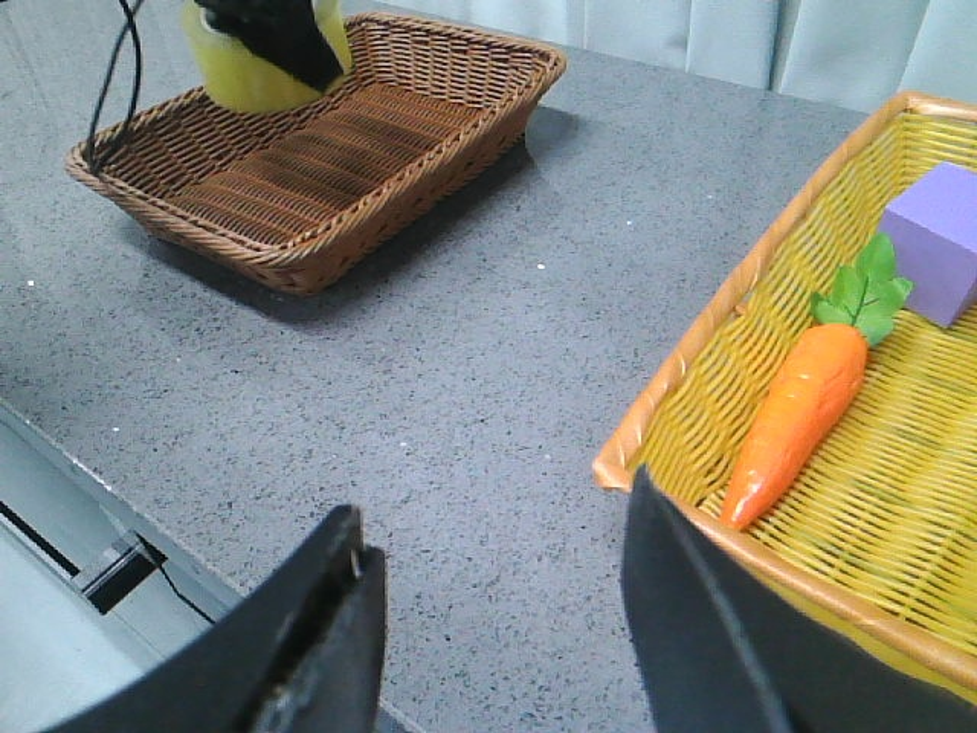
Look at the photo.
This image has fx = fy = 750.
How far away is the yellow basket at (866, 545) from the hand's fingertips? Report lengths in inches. 11.7 in
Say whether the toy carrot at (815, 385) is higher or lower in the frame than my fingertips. Higher
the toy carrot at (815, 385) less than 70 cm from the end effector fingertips Yes
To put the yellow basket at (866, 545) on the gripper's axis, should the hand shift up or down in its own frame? Down
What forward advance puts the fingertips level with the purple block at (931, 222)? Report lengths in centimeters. 32.0 cm
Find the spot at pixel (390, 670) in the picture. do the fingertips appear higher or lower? Higher
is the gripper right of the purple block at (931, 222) No
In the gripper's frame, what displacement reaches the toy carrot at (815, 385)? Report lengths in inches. Right: 6.4 in / down: 3.1 in / forward: 9.9 in
